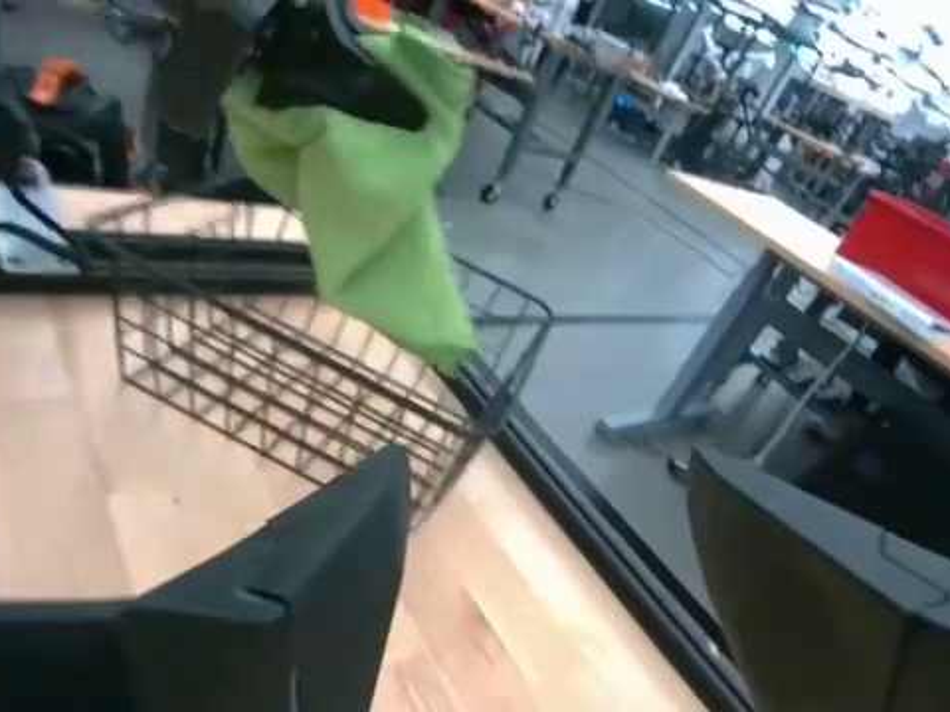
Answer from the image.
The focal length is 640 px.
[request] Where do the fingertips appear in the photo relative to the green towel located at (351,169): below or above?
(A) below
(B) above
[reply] A
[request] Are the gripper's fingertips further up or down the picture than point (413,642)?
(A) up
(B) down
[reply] A
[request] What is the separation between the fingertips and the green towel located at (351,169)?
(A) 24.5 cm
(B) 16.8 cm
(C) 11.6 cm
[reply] A
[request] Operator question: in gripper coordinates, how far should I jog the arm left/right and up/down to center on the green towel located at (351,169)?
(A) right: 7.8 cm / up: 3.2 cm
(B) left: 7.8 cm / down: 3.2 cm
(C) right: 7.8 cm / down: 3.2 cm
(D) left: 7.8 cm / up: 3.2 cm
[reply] D
